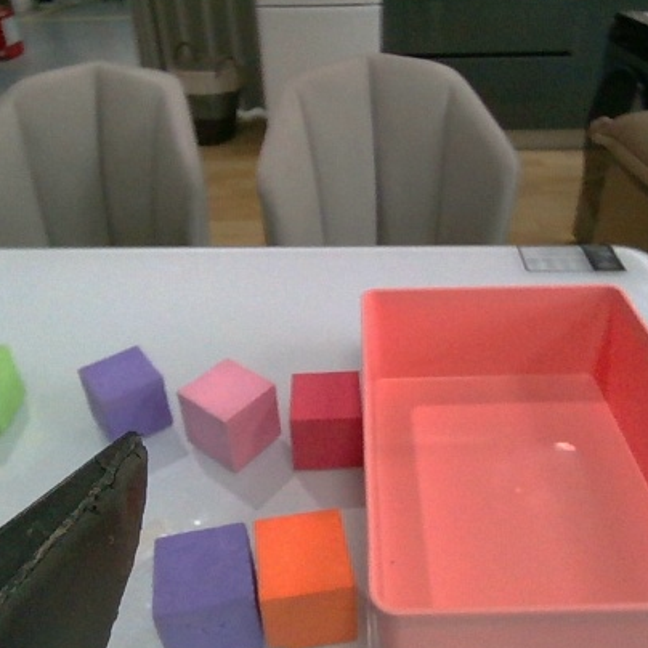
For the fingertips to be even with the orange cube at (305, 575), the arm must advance 19.1 centimeters.
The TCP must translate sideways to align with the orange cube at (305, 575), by 4.2 centimeters left.
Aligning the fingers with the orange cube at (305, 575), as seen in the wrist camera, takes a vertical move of 27.3 centimeters down.
